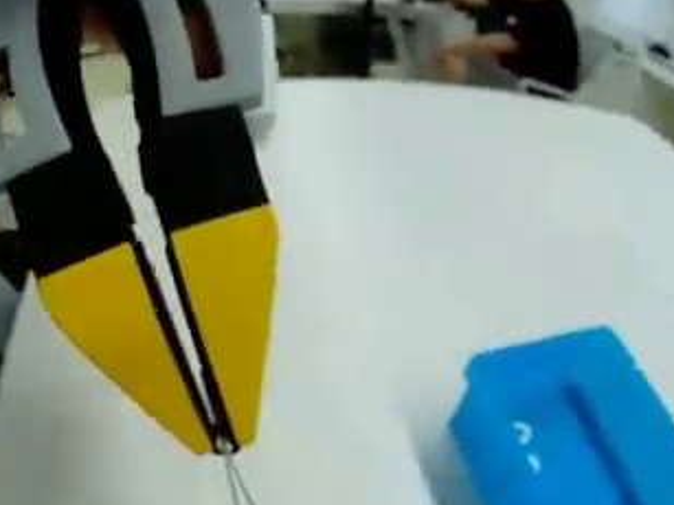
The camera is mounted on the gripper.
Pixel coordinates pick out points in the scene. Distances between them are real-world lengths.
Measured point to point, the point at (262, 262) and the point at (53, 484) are 22 centimetres apart.
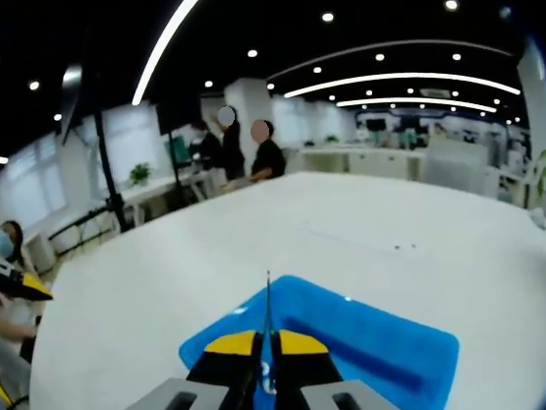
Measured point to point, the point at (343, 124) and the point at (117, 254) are 541 centimetres apart.
